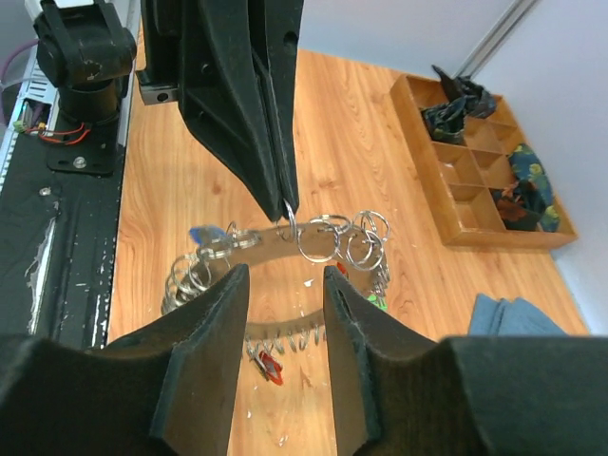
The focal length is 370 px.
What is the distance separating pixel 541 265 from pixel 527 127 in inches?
11.59

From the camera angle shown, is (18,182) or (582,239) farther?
(582,239)

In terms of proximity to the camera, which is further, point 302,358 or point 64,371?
point 302,358

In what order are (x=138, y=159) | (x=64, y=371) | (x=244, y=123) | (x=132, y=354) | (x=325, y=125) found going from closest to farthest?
(x=64, y=371) → (x=132, y=354) → (x=244, y=123) → (x=138, y=159) → (x=325, y=125)

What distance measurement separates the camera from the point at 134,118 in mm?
506

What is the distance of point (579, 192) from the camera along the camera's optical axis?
0.649 m

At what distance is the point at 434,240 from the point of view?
1.909 ft

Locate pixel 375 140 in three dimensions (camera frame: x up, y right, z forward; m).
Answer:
(0.151, 0.132, 0.655)

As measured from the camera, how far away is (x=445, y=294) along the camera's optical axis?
53.6 centimetres

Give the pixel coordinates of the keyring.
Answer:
(328, 233)

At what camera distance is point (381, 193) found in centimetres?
59.5

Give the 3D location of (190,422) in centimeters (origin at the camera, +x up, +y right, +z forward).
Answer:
(-3.8, -2.1, 7.1)

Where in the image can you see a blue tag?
(203,233)

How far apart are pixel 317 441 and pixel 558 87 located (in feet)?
2.440

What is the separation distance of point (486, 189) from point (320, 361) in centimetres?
40.6

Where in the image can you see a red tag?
[270, 367]

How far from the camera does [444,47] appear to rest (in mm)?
829

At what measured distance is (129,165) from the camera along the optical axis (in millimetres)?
468

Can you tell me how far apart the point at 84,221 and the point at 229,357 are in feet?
1.255

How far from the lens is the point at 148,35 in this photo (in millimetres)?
173
